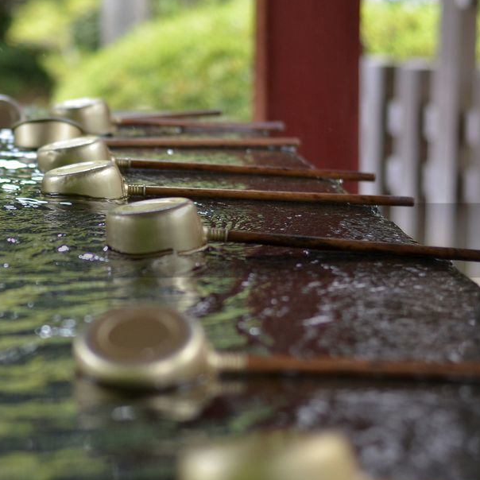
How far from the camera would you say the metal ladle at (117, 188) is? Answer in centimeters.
About 167.5 cm.
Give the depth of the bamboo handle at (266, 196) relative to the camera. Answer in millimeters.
About 1686 mm.
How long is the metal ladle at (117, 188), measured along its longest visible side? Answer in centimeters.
About 35.7 cm.
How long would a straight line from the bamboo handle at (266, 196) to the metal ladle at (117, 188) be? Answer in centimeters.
About 14.7 cm.
